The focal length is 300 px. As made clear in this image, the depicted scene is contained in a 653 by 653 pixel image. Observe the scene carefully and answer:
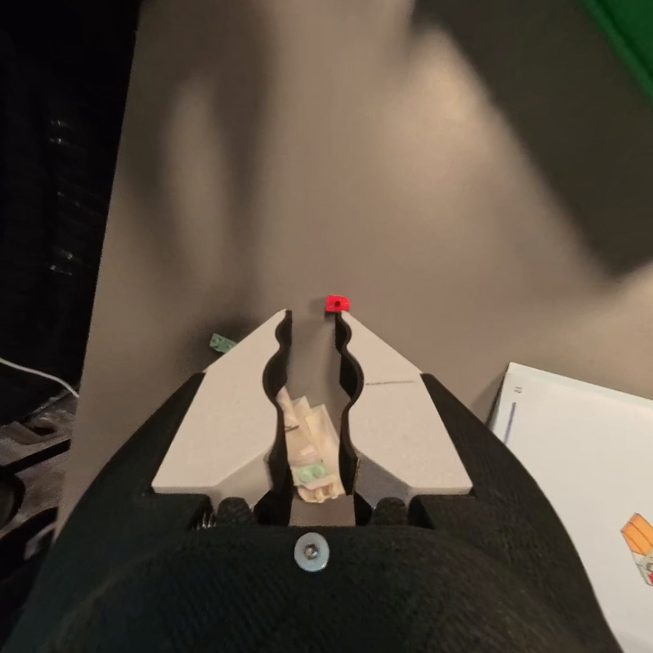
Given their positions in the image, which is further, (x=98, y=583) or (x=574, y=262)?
(x=574, y=262)

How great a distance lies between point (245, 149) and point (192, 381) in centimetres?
13.7

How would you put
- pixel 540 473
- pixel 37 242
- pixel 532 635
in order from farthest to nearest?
pixel 37 242, pixel 540 473, pixel 532 635

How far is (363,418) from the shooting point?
0.079 meters

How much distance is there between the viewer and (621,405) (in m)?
0.141

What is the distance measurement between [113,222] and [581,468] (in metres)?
0.280

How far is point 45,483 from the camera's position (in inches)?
44.00

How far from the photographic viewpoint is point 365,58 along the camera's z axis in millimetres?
157

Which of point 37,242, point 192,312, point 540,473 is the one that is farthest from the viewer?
point 37,242

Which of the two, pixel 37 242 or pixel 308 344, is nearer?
pixel 308 344

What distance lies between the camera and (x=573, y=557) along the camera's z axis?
0.053 m

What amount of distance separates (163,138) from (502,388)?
228mm

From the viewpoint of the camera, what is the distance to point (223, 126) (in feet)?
0.559

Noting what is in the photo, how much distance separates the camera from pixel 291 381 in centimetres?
17.0

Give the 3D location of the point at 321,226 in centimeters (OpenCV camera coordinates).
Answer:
(-0.4, -5.2, 16.4)

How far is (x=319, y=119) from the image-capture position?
0.531ft

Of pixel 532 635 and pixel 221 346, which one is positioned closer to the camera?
pixel 532 635

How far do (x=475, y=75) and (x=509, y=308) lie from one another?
0.357 feet

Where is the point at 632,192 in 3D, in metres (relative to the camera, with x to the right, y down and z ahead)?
(0.132, -0.057, 0.141)

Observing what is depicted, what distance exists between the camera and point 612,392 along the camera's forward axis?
0.143m

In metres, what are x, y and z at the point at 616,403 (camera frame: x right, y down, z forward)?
(0.131, 0.036, 0.142)

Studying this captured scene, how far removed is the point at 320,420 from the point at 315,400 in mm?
14

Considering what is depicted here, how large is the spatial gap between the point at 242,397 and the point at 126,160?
0.591 ft
